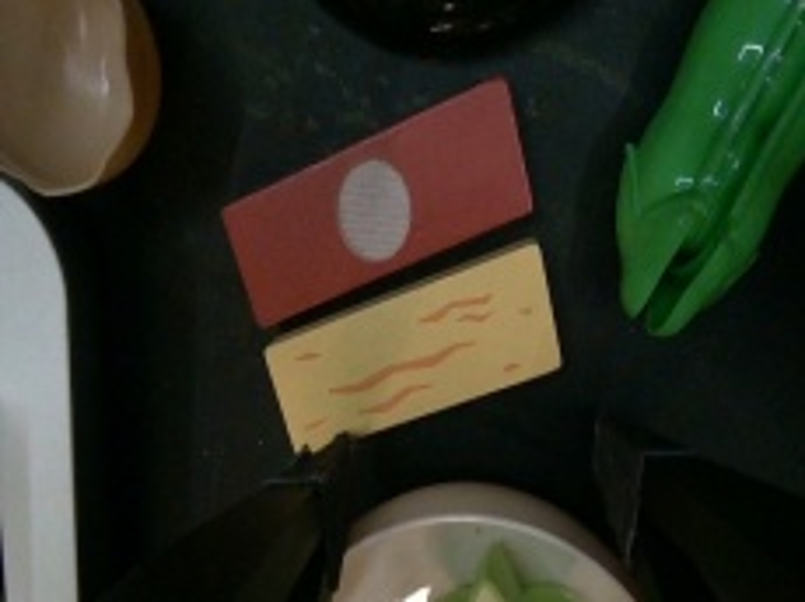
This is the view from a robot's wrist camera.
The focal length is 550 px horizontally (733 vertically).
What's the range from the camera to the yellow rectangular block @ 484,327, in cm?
The depth is 14.3 cm.
